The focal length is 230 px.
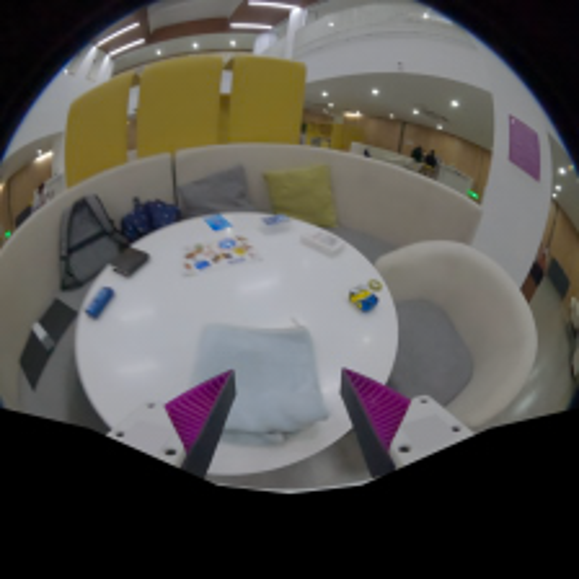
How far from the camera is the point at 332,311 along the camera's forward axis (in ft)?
1.569

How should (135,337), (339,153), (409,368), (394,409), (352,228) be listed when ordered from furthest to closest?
(352,228)
(339,153)
(409,368)
(135,337)
(394,409)

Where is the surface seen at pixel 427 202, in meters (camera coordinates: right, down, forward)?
(0.796, -0.495, 1.058)

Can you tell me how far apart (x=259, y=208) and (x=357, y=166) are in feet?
2.236

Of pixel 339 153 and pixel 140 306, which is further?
pixel 339 153

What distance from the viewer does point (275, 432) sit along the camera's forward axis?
266mm

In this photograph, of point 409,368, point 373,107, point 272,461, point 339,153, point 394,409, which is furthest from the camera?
point 373,107

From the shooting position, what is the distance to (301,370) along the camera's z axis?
1.151ft

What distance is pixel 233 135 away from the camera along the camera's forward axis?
1229 millimetres

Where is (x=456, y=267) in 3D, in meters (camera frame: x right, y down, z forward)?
(0.667, -0.085, 0.722)

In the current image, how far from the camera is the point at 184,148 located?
1.123m

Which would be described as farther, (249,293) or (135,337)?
(249,293)

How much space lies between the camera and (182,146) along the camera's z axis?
110.1 cm

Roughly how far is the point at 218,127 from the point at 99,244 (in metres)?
1.126

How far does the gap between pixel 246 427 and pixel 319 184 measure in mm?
1320

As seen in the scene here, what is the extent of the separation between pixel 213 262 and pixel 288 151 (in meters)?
1.044

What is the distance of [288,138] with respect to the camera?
1395 mm

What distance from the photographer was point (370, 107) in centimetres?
537.0

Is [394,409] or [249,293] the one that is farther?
[249,293]

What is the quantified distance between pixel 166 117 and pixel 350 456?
1920 millimetres

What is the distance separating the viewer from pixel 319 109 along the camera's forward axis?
6503mm

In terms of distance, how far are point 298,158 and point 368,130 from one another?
856.3cm

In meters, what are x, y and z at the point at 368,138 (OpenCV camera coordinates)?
(3.159, -6.054, 7.203)
